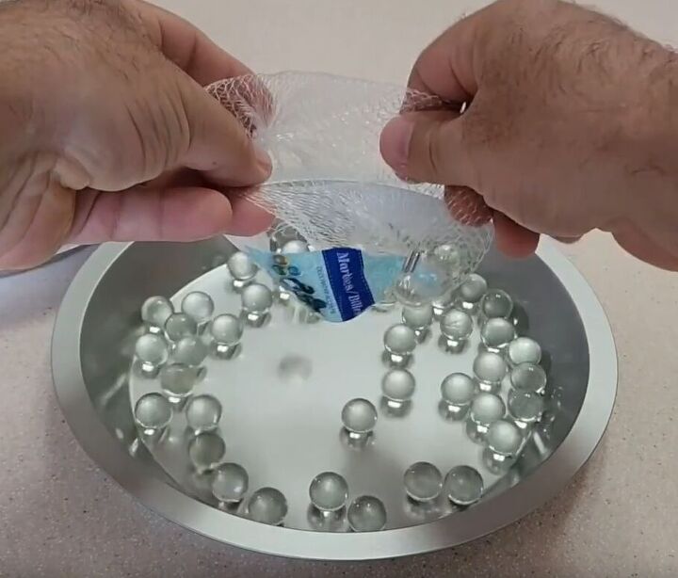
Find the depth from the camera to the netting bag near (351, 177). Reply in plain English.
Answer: Looks like 20.1 inches.
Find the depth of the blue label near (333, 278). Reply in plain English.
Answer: Looks like 20.3 inches.
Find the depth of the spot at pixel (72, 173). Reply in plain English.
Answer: Looks like 17.9 inches.
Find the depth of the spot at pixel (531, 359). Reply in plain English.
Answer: Looks like 22.3 inches.
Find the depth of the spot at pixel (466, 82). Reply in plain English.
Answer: Looks like 18.5 inches.
